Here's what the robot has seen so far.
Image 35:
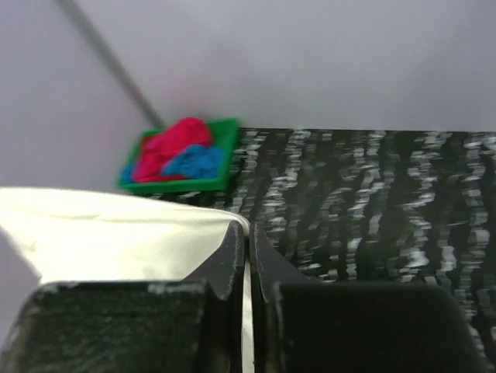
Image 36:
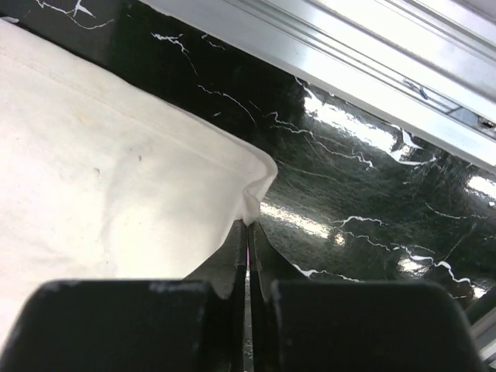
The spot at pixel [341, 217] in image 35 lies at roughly 70.5 cm from the camera.
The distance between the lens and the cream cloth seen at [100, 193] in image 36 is 20.2 cm.
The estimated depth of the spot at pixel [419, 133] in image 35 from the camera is 76.9 cm.
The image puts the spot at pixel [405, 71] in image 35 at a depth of 65.7 cm.
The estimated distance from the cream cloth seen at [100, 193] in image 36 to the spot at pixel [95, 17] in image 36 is 10.5 cm.
